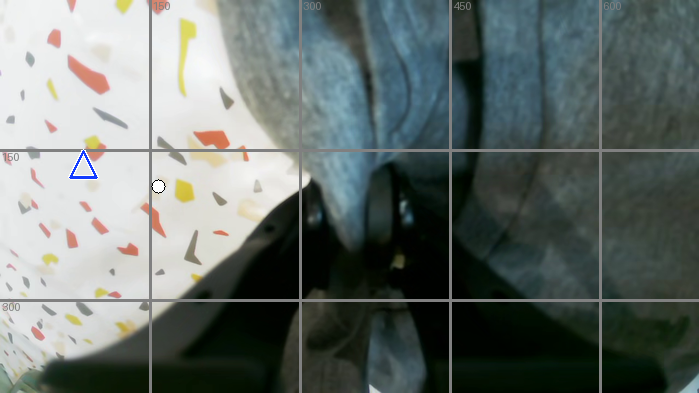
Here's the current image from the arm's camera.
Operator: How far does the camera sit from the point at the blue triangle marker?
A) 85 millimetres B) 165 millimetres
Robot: B
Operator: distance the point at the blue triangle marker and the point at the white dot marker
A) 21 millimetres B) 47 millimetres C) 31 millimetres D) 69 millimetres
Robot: B
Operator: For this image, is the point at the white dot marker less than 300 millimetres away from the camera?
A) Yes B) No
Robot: A
